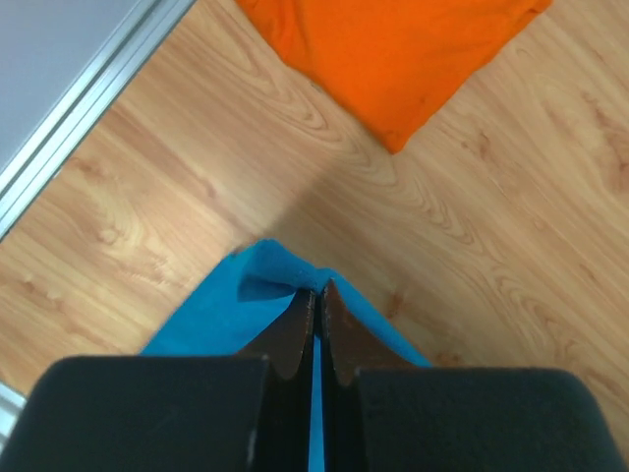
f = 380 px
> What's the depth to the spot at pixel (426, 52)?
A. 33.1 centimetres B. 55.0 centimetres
A. 33.1 centimetres
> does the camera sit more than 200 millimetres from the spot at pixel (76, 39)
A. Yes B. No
A. Yes
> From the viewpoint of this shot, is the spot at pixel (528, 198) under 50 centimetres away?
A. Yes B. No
A. Yes
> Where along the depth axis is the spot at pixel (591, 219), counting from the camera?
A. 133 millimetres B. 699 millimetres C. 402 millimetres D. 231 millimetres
C. 402 millimetres
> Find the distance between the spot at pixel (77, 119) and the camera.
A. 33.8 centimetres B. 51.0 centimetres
A. 33.8 centimetres
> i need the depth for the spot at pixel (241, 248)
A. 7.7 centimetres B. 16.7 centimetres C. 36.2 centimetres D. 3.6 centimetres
C. 36.2 centimetres
